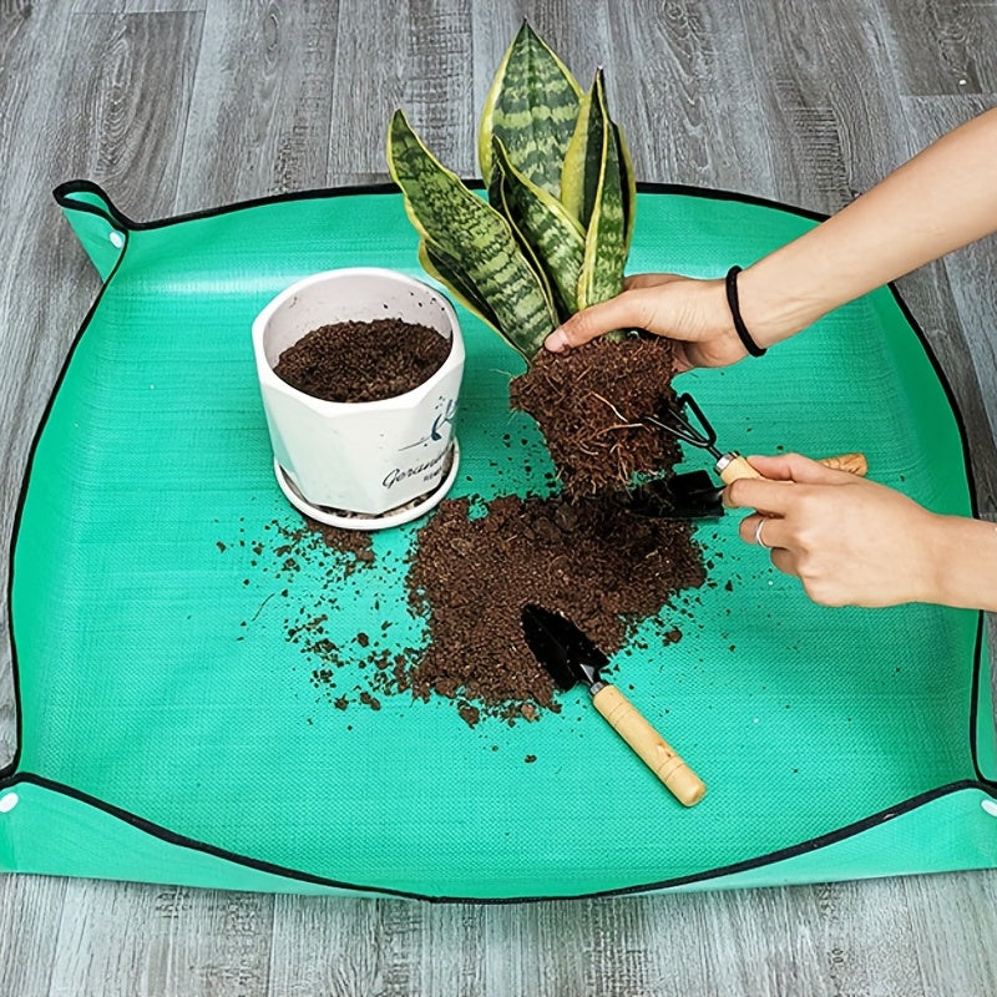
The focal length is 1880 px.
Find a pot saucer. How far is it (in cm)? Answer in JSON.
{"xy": [368, 519], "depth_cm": 138.7}
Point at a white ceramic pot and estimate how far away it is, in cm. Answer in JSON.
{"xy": [360, 434], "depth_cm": 129.2}
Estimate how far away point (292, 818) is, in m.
1.277
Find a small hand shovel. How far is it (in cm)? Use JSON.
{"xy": [607, 697], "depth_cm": 129.2}
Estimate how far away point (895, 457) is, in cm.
145.9
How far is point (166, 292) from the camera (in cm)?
154.3
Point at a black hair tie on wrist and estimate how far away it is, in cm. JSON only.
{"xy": [737, 314], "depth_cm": 127.2}
